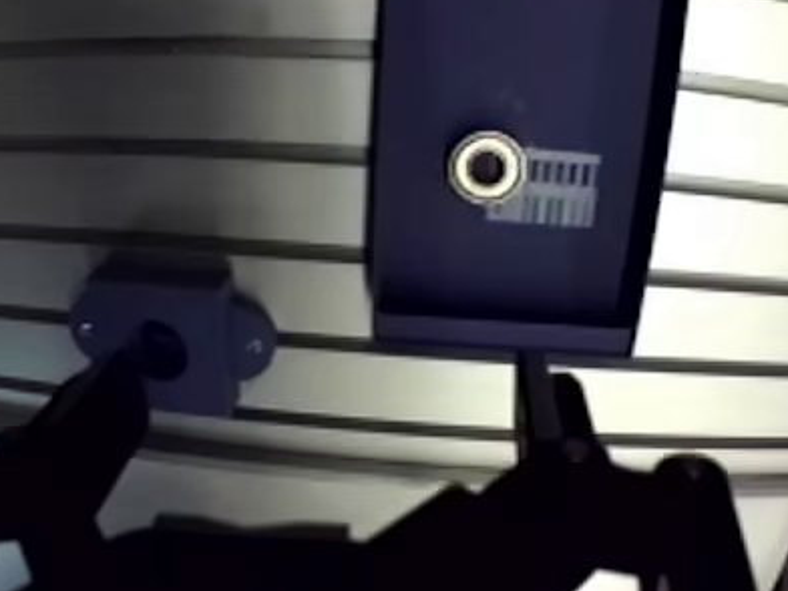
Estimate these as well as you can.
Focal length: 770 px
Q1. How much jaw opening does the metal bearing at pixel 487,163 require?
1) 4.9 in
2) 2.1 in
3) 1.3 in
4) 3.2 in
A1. 3)

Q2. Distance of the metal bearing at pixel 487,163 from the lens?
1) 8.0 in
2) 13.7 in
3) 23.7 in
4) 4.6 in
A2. 2)

